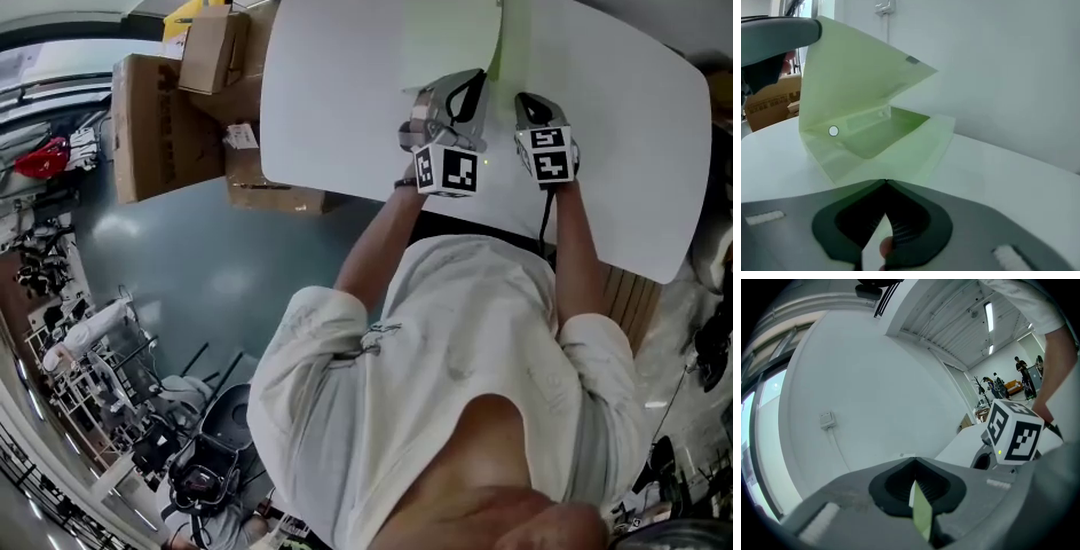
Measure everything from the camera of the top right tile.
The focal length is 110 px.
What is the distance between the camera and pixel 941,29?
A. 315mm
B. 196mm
A.
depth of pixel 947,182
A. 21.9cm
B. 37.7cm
A.
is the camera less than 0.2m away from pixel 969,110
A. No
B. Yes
A.
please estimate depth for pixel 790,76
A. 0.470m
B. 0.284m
A.
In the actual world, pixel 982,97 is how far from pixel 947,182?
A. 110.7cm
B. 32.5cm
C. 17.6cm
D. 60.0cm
B.
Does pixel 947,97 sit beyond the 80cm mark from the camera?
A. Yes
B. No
B.
